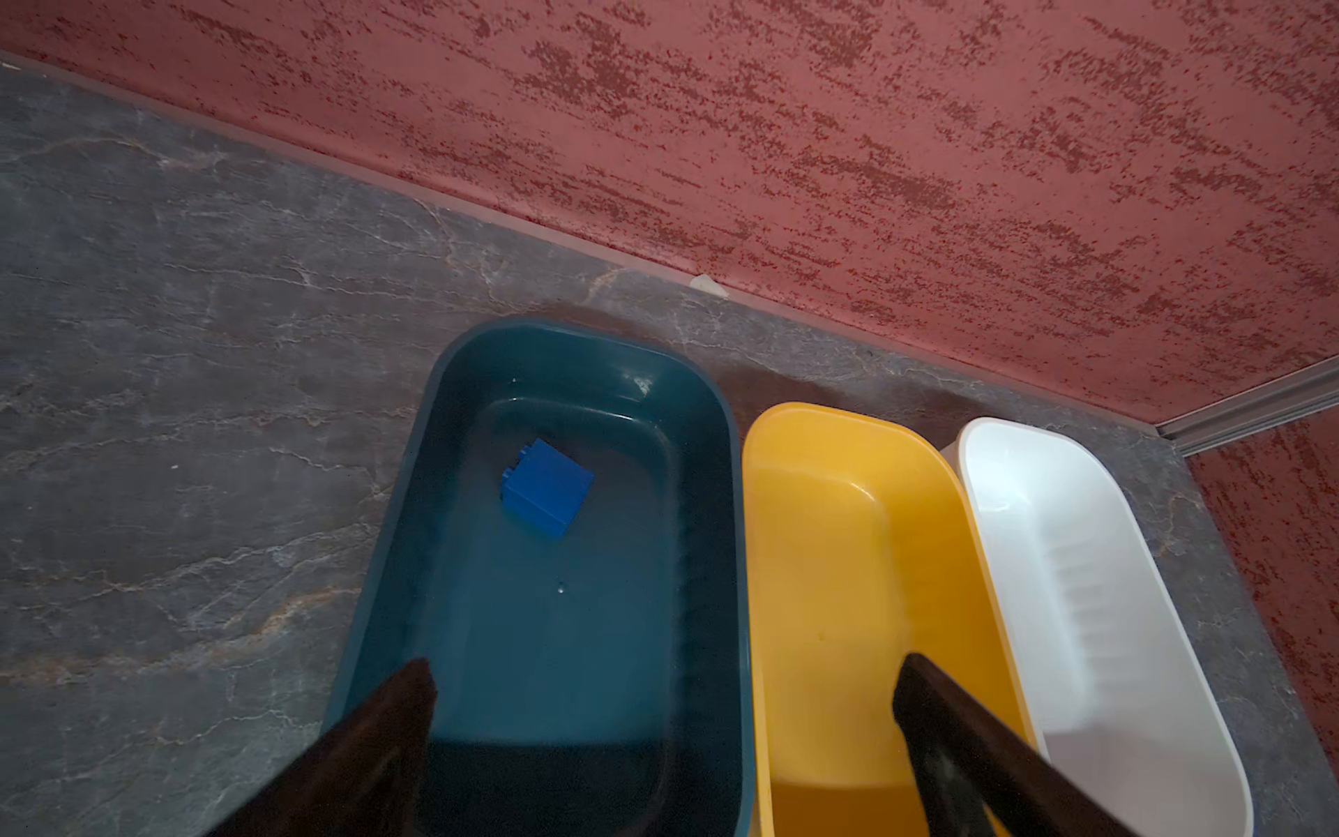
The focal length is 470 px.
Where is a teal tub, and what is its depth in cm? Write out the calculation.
Pixel: (434, 406)
Edge pixels: (365, 577), (745, 577)
Apparent span = 745 - 365 = 380 px
Real span ≈ 16.4 cm
Depth = focal length × real span / apparent span = 470 × 16.4 / 380 = 20.3 cm
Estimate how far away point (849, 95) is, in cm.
30.0
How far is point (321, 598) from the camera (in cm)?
23.0
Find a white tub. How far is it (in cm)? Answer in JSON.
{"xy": [1016, 507], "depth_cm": 41.1}
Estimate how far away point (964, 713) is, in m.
0.076
